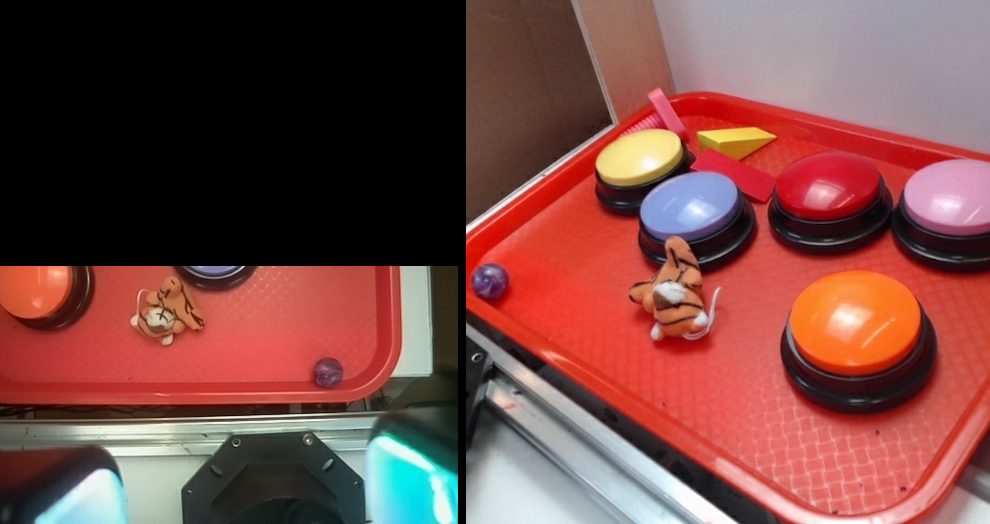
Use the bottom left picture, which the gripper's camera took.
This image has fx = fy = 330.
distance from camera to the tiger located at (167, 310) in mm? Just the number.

265

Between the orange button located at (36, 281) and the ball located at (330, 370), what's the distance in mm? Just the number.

257

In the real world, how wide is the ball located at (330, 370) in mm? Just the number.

24

